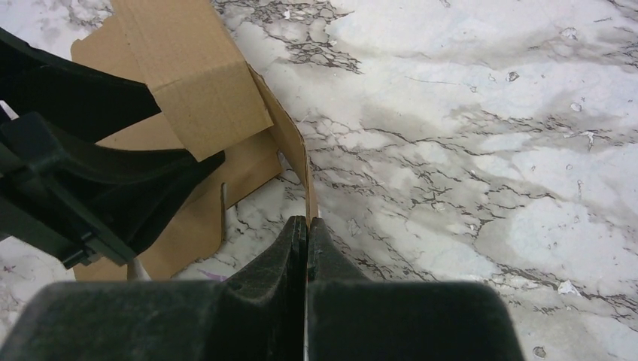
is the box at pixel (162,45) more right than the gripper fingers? no
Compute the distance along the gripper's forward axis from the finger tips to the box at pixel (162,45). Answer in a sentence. The remaining forward travel before the fingers are even with the box at pixel (162,45) is 2.9 inches.
